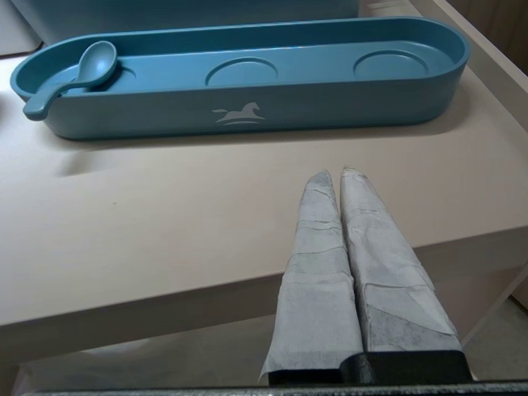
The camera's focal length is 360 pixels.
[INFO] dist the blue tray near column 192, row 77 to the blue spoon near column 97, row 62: 4.1 inches
